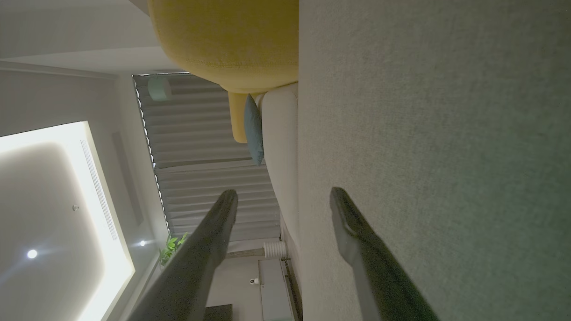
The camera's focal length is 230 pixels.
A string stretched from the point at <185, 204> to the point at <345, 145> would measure 4.34 meters.
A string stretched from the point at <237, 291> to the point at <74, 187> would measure 2.45 meters.
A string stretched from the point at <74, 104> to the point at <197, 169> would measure 1.83 meters.
